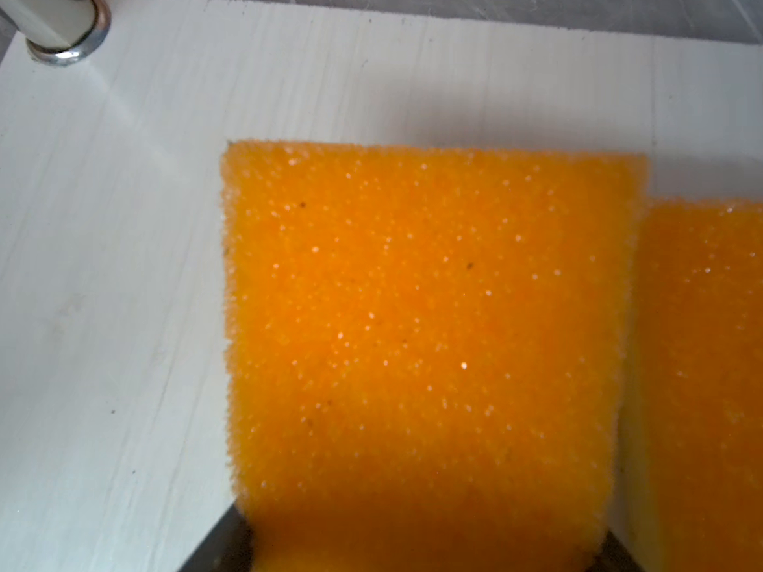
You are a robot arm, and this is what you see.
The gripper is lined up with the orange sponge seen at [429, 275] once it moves 0 cm to the right and 6 cm up.
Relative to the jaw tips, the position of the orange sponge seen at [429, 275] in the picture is higher.
